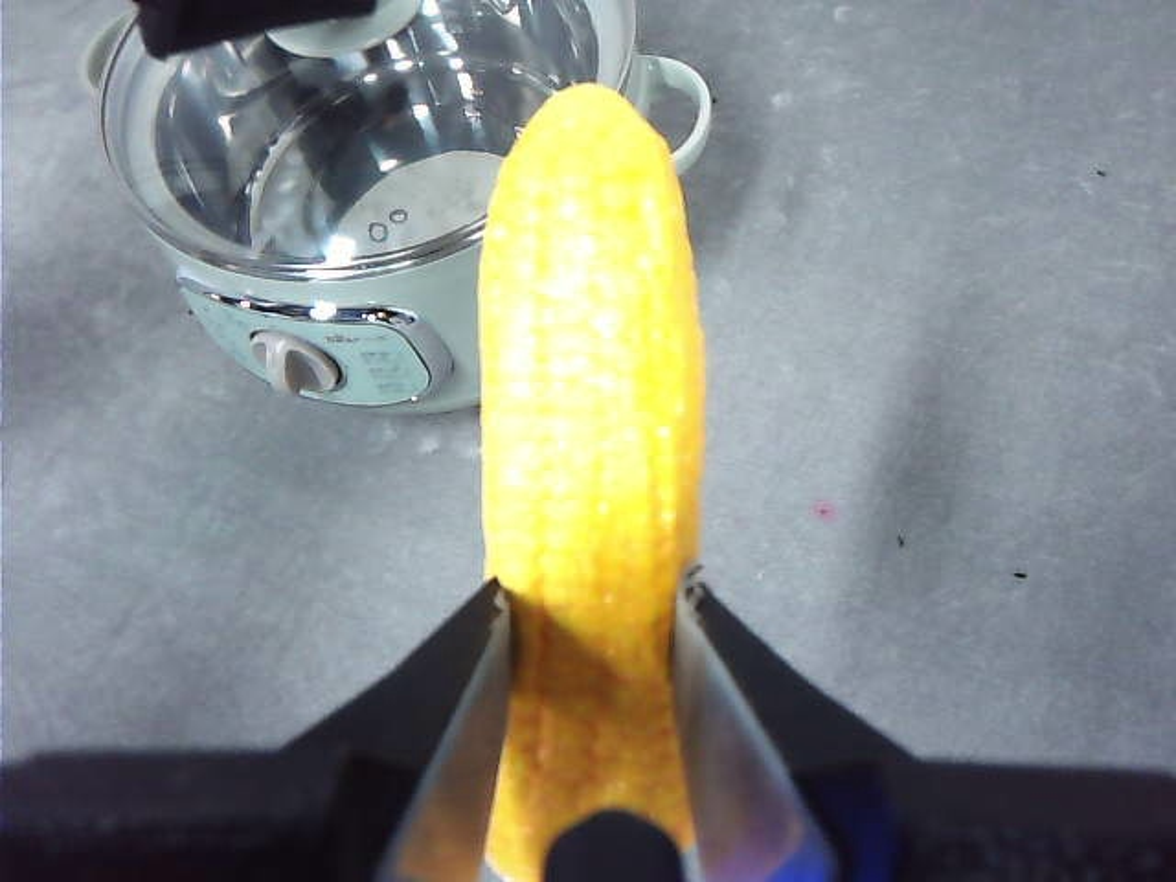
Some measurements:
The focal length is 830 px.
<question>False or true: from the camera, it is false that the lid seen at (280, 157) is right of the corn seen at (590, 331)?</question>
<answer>true</answer>
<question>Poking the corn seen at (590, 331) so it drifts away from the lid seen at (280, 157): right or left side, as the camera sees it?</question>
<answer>left</answer>
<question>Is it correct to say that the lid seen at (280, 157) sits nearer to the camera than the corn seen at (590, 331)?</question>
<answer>no</answer>
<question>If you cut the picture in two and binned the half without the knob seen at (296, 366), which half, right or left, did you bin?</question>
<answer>right</answer>
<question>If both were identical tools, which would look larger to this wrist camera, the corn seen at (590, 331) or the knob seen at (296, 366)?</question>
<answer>the corn</answer>
